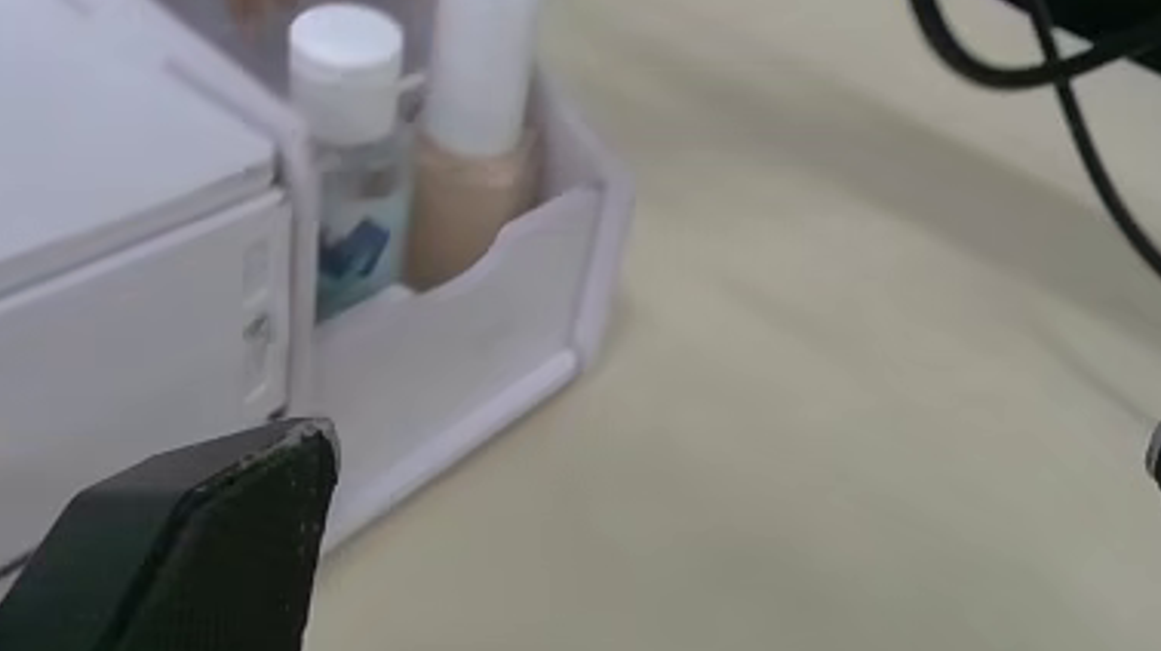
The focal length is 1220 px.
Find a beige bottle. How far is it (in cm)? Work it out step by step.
Pixel: (474, 139)
Edge pixels: (425, 113), (525, 124)
Apparent size = √((525 − 425)² + (124 − 113)²) = 101 px
Physical size ≈ 2.5 cm
Distance = focal length × physical size / apparent size = 1220 × 2.5 / 101 = 30.2 cm
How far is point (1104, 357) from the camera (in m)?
0.412
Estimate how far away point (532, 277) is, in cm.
31.1
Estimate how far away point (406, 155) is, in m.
0.280
